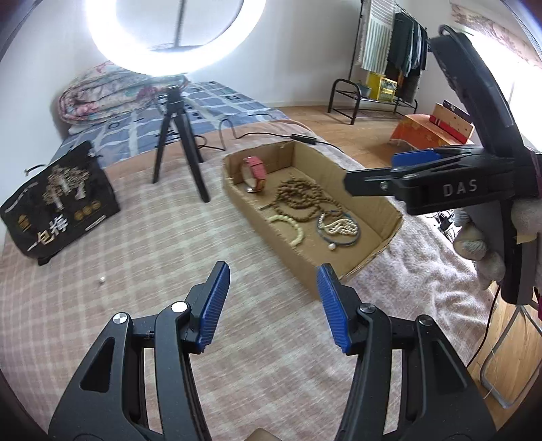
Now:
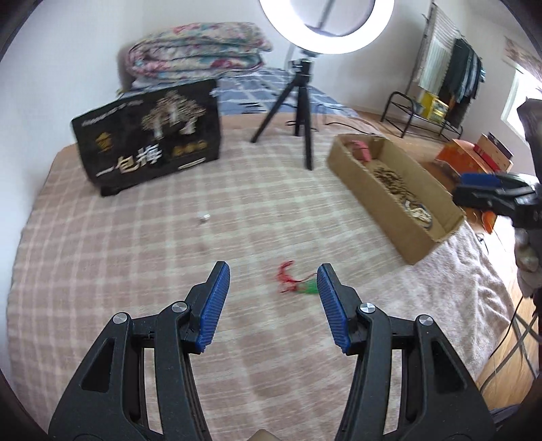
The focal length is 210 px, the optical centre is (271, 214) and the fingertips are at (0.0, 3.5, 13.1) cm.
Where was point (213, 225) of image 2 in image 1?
[109, 285]
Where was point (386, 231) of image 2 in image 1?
[285, 263]
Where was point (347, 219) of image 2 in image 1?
[236, 257]
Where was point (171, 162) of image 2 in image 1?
[77, 227]
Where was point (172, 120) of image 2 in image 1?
[65, 190]
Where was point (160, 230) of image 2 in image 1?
[74, 295]
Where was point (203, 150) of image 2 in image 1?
[98, 209]
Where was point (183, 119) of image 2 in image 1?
[74, 187]
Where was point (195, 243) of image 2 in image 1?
[96, 305]
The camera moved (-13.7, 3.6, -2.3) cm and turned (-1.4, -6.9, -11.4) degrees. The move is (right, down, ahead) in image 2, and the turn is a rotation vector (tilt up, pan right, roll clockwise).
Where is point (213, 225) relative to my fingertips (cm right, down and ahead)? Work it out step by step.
Match in image 1: (109, 285)
Lens distortion: too large to triangulate
Estimated depth ≈ 26.2 cm
Right of the camera ≈ -7.5 cm
Down from the camera ≈ 1.4 cm
From the fingertips = (right, down, depth) − fingertips = (-7.5, 1.4, 26.2) − (0.0, 3.5, 13.1) = (-7.5, -2.1, 13.1) cm
Is that point where the fingertips would close? no
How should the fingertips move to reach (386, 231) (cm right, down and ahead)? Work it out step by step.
Match in image 1: (285, 263)
Lens distortion: too large to triangulate
Estimated depth ≈ 28.4 cm
Right of the camera ≈ 17.5 cm
Down from the camera ≈ 2.6 cm
From the fingertips = (right, down, depth) − fingertips = (17.5, 2.6, 28.4) − (0.0, 3.5, 13.1) = (17.5, -0.9, 15.3) cm
Is that point where the fingertips would close? no
